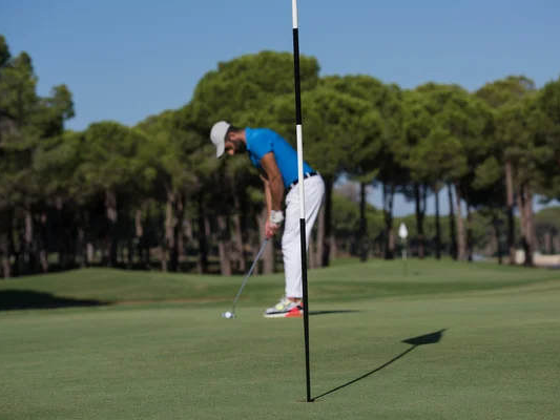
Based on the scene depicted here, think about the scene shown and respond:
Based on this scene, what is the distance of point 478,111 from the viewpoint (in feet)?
185

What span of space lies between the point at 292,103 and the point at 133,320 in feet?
115

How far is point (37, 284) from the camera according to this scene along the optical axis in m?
37.6

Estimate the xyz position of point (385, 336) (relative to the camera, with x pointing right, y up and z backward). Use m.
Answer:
(0.98, -1.18, -7.68)

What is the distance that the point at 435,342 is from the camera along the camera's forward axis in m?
7.12

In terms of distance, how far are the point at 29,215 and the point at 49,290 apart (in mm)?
27618

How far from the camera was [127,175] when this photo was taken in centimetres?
5914

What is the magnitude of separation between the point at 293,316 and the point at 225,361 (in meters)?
3.77

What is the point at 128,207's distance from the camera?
233 ft

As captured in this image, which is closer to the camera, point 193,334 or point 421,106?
point 193,334

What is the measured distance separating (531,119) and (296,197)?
43321 mm

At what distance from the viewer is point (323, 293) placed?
29.8m

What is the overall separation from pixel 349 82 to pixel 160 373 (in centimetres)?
5192

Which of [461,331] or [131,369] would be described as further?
[461,331]

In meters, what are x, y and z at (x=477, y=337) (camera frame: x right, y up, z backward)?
(1.76, -1.14, -7.36)

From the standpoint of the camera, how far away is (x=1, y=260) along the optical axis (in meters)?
79.4

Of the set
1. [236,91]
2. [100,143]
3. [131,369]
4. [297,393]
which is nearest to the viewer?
[297,393]

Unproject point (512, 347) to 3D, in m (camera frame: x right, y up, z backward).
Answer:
(1.88, -1.11, -6.66)

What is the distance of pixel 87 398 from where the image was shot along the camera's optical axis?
5.17 metres

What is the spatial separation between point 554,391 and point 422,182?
53407mm

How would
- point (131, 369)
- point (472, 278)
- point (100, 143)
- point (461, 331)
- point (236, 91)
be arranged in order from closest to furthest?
point (131, 369) < point (461, 331) < point (472, 278) < point (236, 91) < point (100, 143)

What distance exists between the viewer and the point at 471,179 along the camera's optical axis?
195 feet

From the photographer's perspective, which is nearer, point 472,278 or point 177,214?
point 472,278
